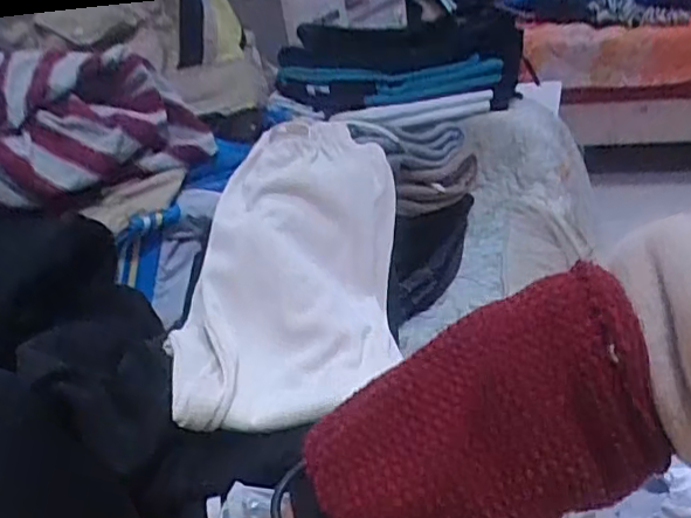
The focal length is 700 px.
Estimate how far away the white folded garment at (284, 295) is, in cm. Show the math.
Edge pixels: (286, 122), (286, 428)
Physical size ≈ 28.9 cm
Size in pixels = 428 − 122 = 306 px
Depth = focal length × physical size ÷ size in pixels = 700 × 28.9 ÷ 306 = 66.1 cm
